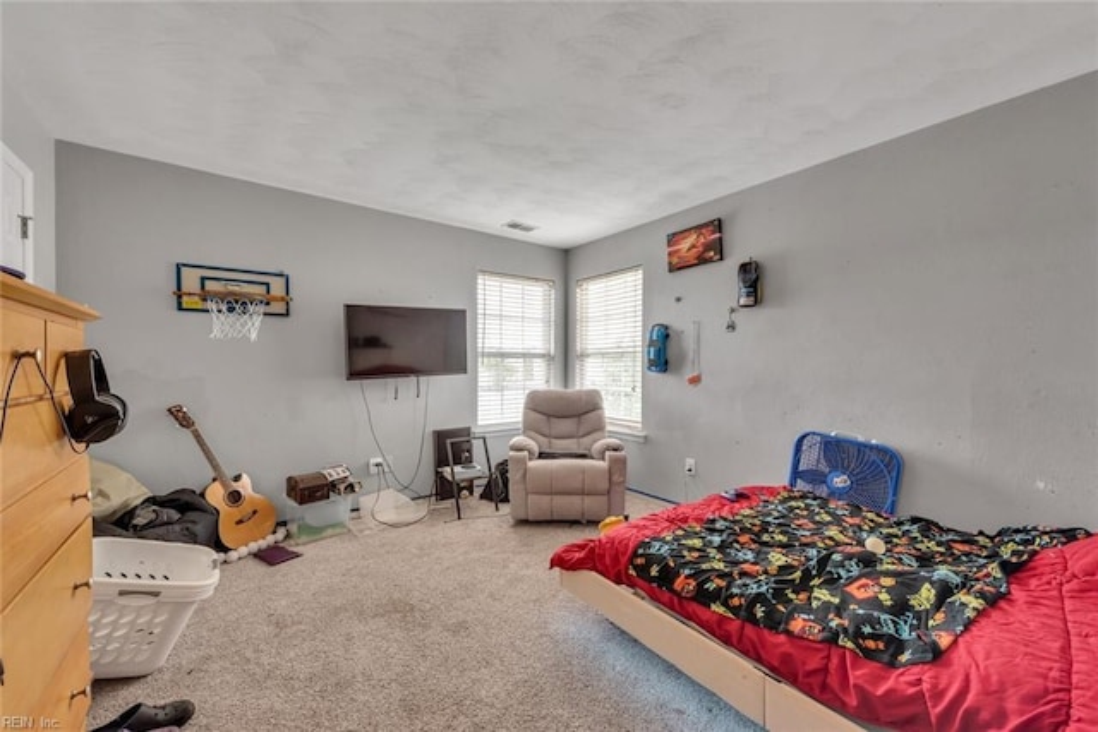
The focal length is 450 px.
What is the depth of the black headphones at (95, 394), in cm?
102.1
